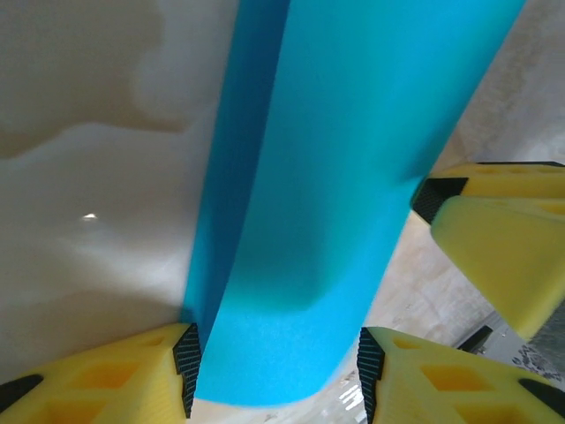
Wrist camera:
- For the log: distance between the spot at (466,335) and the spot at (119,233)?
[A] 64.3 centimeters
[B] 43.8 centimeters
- B
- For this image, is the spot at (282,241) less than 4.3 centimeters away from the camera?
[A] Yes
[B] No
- B
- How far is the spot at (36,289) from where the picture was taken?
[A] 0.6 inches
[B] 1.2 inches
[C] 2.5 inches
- C
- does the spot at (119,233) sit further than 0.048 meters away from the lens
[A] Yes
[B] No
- A
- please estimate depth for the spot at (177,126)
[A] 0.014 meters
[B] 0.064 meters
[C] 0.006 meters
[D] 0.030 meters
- B
